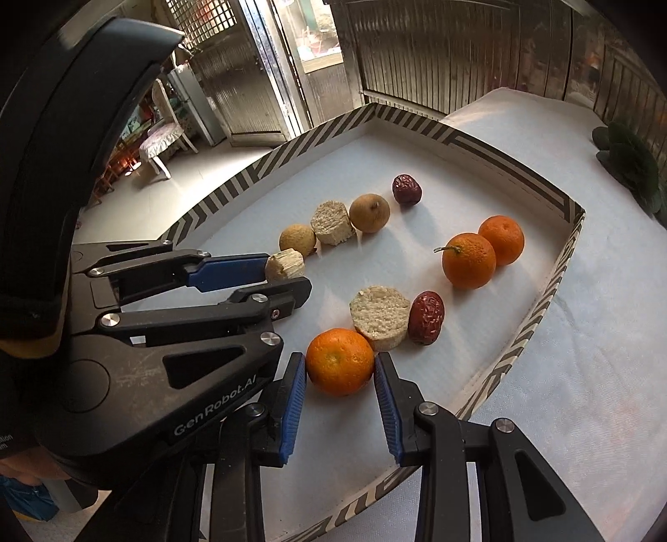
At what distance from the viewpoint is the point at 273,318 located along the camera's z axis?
0.12m

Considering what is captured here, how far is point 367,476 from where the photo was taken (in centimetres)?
10.6

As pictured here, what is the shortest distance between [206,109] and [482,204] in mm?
2612

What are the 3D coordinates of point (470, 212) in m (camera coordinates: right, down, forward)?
(0.100, -0.062, 0.165)

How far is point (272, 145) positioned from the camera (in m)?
1.74

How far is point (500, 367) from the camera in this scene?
0.09 meters

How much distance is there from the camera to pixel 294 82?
126.6cm

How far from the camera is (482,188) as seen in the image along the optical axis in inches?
6.77

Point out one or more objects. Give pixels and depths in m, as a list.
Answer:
- red date (426,318): 0.121 m
- mandarin (340,361): 0.110 m
- cane slice (379,317): 0.125 m

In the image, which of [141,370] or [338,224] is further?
[338,224]

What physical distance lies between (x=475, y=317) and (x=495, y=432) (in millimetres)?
84

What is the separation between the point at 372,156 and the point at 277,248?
0.13 metres

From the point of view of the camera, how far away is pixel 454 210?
0.17 metres

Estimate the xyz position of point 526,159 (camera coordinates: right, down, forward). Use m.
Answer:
(0.199, -0.142, 0.185)

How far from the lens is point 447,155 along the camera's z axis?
18.8 cm

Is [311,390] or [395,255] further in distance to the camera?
[395,255]

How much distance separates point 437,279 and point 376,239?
49mm

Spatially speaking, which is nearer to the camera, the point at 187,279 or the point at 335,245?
the point at 187,279
